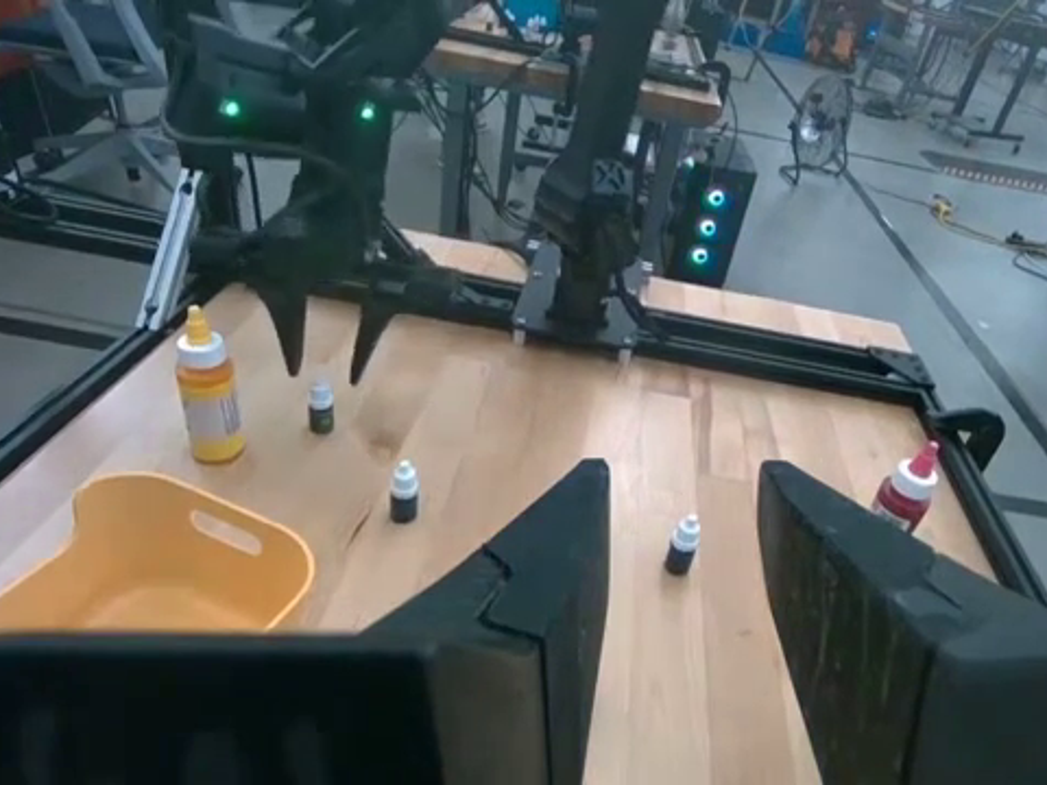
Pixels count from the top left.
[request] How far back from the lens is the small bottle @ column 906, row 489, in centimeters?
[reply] Depth: 48.8 cm.
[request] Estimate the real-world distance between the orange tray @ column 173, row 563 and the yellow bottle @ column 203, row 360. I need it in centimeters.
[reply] Straight line: 13.2 cm.
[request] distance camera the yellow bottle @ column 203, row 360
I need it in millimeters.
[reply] Approximately 460 mm.
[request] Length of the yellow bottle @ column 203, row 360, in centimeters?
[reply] around 11.4 cm
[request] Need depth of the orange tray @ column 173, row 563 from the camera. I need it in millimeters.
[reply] The orange tray @ column 173, row 563 sits about 405 mm away.
